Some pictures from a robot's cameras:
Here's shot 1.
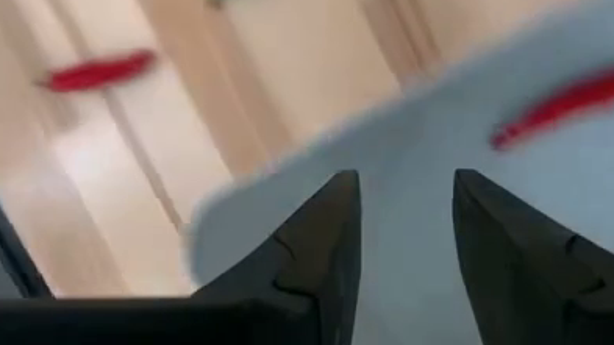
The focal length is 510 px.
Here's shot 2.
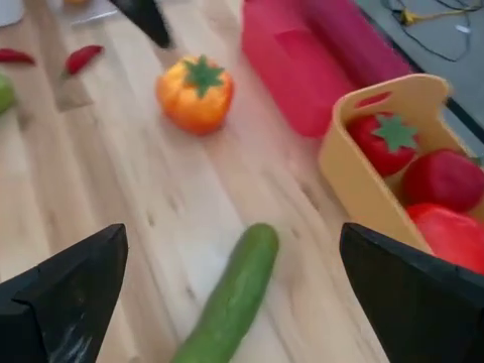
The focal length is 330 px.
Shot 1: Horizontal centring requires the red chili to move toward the right.
